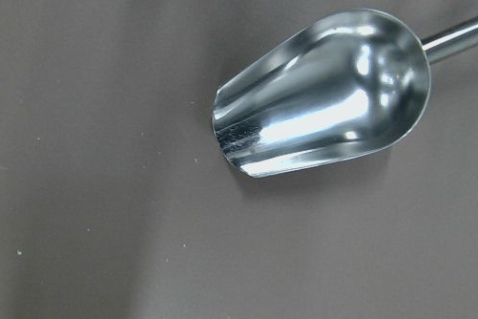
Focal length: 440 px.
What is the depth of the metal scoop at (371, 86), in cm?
29.3
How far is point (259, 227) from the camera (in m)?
0.325
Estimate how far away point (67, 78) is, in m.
0.323
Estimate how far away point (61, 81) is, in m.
0.323
